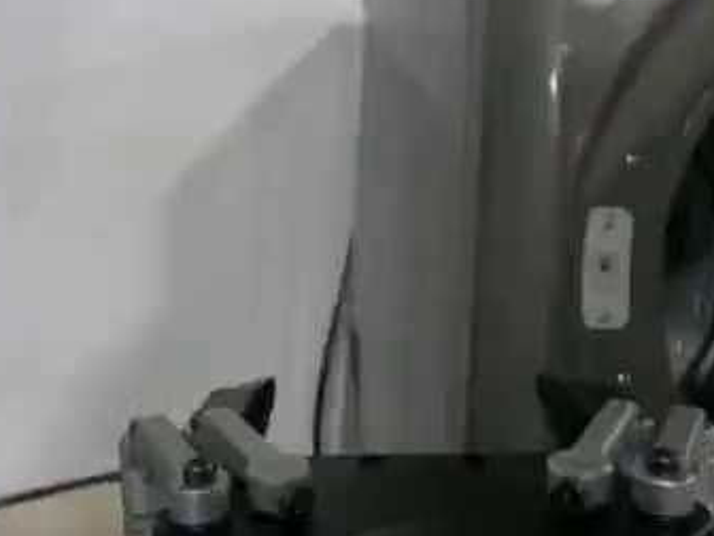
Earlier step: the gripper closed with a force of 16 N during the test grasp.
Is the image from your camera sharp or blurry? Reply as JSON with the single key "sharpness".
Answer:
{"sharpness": "blurry"}
Is the gap between the camera and pixel (470, 322) smaller than 0.2 m?
Answer:
no
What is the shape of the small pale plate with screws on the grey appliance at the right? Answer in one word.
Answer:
Rectangular
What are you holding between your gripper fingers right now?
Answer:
The gripper isn't holding anything; its fingers are open and empty.
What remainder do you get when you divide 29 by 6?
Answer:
Dividing 29 by 6 leaves a remainder of 5.
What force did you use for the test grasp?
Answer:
16 N
I'm trying to figure out if pixel (485, 324) or pixel (141, 15) is closer to the camera. Which?
Answer:
pixel (485, 324)
